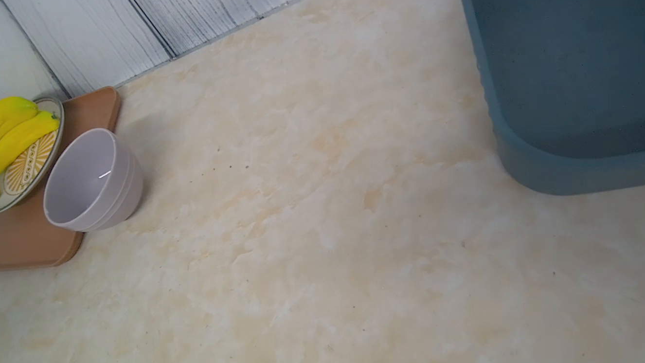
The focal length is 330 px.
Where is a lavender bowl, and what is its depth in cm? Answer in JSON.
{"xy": [89, 179], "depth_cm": 41.5}
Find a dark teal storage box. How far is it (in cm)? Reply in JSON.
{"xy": [613, 33], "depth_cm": 24.8}
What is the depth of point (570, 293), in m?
0.209
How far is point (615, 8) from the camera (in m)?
0.253
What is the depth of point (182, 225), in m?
0.364
